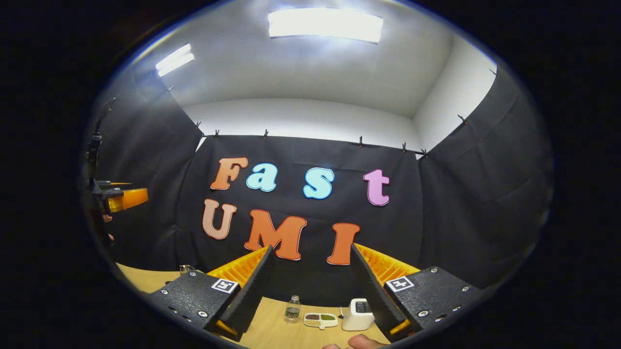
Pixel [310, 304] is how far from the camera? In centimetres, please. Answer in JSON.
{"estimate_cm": 56.0}
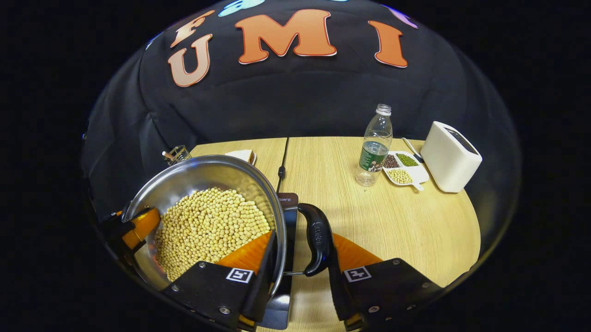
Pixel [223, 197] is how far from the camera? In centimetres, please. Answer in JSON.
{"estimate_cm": 21.1}
